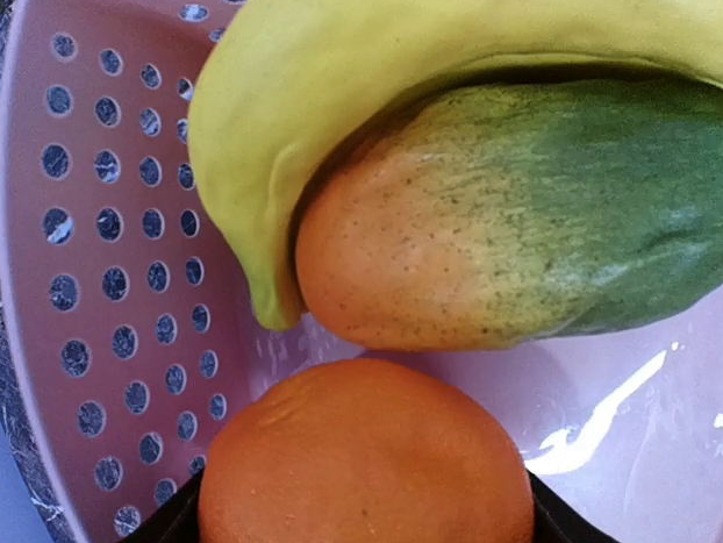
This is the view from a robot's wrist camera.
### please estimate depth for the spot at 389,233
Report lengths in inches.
It's 2.8 inches away.

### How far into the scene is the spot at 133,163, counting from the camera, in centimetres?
It's 9.2 centimetres away.

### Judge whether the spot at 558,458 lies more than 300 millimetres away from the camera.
No

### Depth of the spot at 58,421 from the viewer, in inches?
The camera is 2.5 inches from the spot at 58,421.

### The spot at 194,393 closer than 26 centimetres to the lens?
Yes

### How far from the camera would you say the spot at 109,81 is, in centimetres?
Looks like 8.2 centimetres.

